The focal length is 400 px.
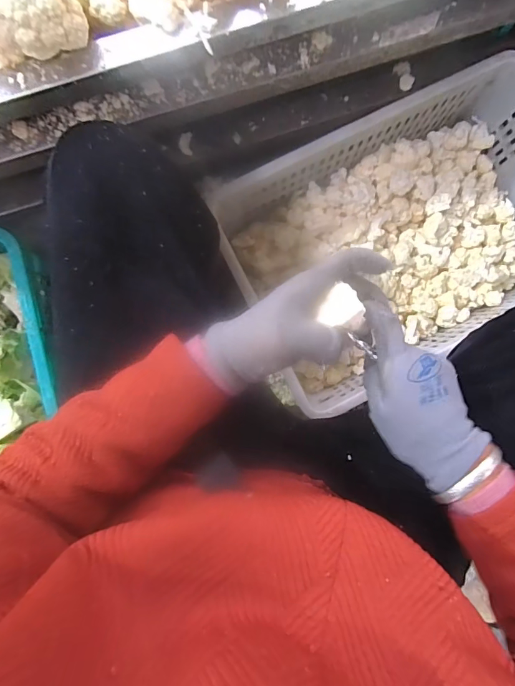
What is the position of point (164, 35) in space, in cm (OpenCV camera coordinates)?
(-7.9, -27.5, 38.0)

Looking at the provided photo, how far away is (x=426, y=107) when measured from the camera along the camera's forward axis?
58.0cm

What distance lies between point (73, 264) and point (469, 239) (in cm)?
60.1

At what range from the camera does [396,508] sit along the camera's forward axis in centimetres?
38.3

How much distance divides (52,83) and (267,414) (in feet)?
1.161

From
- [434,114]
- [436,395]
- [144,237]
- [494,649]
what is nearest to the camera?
[494,649]

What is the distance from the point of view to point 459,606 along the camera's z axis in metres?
0.188

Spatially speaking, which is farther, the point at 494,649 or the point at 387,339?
the point at 387,339

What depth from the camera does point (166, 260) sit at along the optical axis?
37.7 cm

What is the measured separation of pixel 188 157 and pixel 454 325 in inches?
19.24

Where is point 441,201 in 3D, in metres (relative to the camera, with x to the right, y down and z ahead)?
(0.301, -0.227, 0.621)

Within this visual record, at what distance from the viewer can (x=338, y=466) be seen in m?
0.406

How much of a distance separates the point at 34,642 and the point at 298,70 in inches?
20.04

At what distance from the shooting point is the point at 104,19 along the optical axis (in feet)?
1.259

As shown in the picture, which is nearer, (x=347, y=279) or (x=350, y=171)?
(x=347, y=279)

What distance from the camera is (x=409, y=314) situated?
0.681 meters

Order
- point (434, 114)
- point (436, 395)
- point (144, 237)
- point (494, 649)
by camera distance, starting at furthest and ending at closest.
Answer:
point (434, 114) > point (144, 237) > point (436, 395) > point (494, 649)

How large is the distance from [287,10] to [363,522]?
433 millimetres

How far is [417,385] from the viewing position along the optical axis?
295mm

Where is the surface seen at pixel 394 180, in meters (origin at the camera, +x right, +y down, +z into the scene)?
(0.220, -0.254, 0.615)

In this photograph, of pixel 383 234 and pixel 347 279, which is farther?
pixel 383 234

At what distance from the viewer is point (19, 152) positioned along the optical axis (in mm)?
453

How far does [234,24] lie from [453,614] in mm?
493
